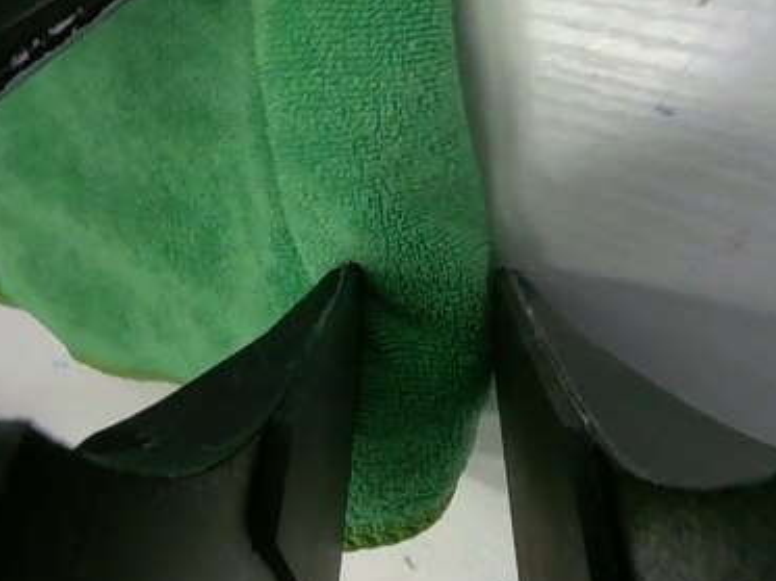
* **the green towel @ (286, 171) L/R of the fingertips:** left
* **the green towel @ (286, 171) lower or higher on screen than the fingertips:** higher
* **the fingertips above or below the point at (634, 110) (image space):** below
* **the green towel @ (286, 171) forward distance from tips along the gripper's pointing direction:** 1.6 cm
